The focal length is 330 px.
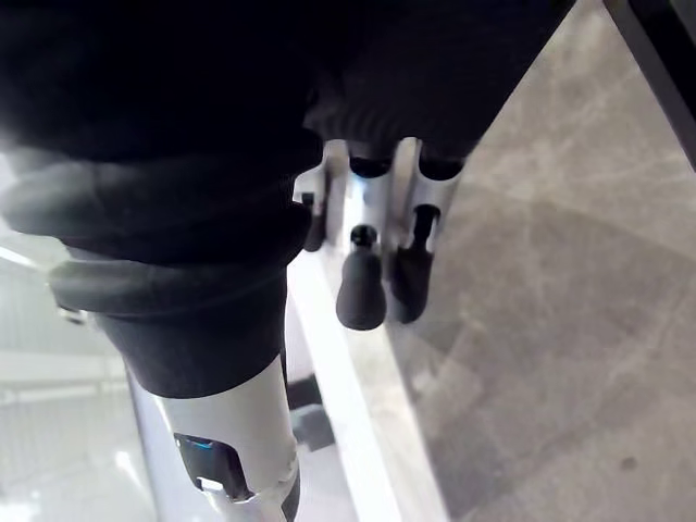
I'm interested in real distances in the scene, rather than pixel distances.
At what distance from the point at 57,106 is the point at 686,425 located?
0.251 m

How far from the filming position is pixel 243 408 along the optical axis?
3.25 inches

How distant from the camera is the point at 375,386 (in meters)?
0.144

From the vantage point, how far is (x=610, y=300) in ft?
0.539

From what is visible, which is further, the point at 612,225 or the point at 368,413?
the point at 612,225

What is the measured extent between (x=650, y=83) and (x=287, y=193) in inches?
10.56

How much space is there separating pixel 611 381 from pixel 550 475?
0.176ft

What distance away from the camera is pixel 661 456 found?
0.149 metres

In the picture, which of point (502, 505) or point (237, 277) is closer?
point (237, 277)

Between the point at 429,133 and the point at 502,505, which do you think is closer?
the point at 429,133

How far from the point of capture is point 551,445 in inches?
5.72

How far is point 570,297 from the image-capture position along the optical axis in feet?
0.532

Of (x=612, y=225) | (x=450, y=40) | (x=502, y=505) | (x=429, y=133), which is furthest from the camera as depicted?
(x=612, y=225)

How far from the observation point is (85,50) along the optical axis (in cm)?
3.7

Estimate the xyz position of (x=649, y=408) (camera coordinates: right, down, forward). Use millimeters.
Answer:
(147, 64, 154)

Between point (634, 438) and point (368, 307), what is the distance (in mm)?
145

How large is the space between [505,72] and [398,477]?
145mm

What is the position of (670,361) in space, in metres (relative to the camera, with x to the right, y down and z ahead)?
(0.164, 0.044, 0.161)

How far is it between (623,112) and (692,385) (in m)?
0.156

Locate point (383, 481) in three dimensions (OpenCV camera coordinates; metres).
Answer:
(0.018, 0.087, 0.137)

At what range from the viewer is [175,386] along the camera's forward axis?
2.99 inches

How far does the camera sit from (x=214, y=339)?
7.1 cm

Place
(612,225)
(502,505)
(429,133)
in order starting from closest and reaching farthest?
(429,133) → (502,505) → (612,225)
